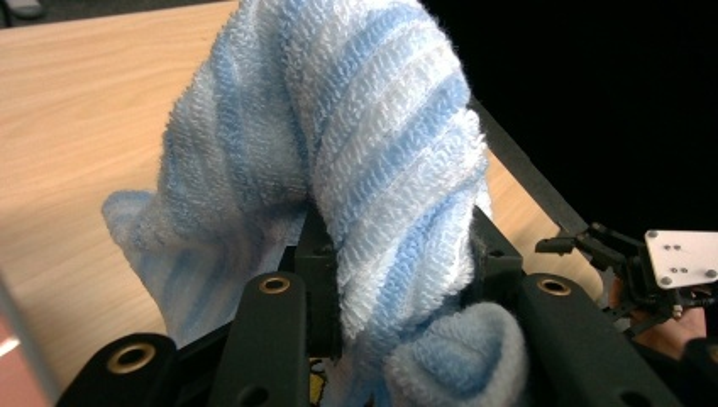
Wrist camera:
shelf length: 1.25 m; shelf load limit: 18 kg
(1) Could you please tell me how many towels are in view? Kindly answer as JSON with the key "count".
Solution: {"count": 1}
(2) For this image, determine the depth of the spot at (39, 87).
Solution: Roughly 32.3 centimeters
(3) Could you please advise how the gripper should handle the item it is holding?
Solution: Grip firmly; it's soft and won't break.
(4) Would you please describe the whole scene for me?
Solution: A black gripper is holding a blue and white striped terry cloth above a light wooden surface. On the right, a hand is near another black device with a white plate, and the background in the upper right is very dark.
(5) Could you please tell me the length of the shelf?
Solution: 1.25 m
